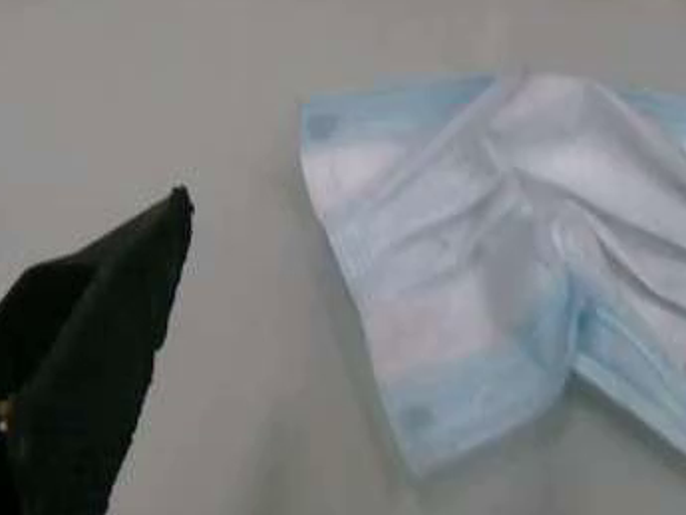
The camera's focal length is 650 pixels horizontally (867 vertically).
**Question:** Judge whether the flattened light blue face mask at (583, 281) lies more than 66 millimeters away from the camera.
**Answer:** Yes

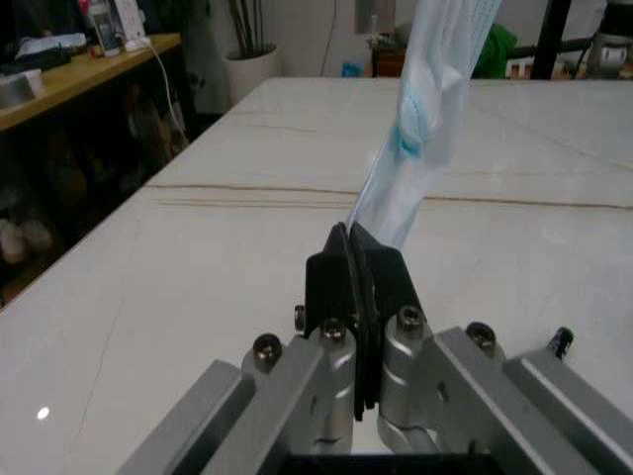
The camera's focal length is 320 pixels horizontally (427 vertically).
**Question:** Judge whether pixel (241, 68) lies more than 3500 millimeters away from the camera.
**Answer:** No

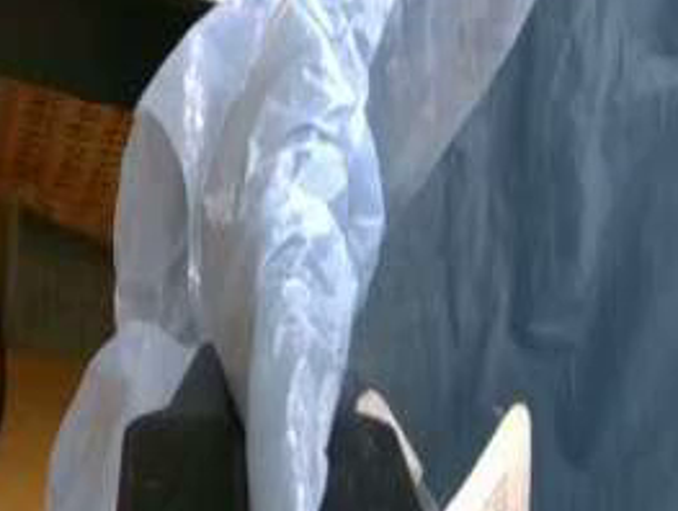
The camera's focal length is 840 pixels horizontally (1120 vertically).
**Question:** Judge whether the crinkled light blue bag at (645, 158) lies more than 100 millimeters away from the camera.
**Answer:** Yes

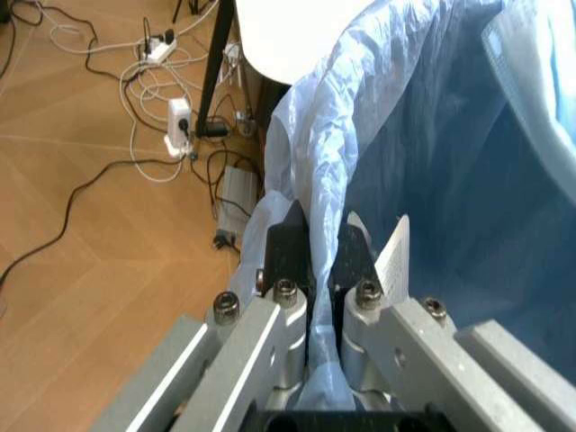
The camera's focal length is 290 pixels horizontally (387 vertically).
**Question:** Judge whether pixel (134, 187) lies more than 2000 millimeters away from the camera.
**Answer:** No

